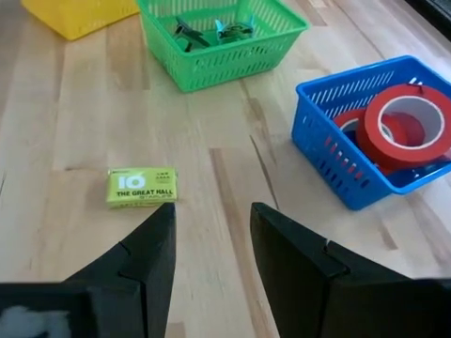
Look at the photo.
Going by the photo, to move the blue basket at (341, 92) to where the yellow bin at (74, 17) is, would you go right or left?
left
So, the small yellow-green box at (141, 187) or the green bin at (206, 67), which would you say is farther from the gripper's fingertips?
the green bin
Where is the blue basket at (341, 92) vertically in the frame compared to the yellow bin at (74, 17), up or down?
down
